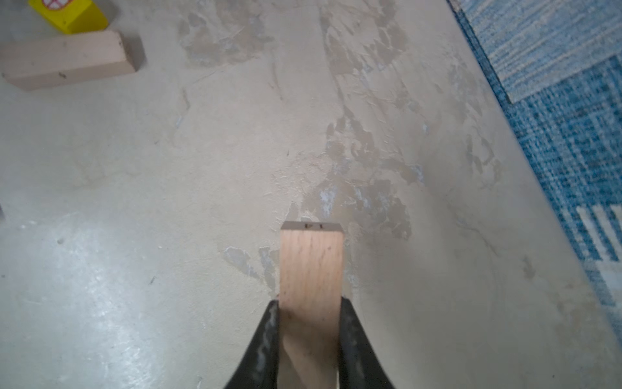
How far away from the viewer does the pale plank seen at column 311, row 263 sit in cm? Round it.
9

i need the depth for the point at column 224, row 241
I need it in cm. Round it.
18

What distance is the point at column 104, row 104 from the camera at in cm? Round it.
17

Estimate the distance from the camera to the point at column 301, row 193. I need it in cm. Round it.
20

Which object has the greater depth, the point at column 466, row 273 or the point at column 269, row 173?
point at column 466, row 273

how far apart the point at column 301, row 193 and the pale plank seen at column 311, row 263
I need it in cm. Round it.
11

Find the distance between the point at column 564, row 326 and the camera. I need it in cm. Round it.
24

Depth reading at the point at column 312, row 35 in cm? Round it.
22

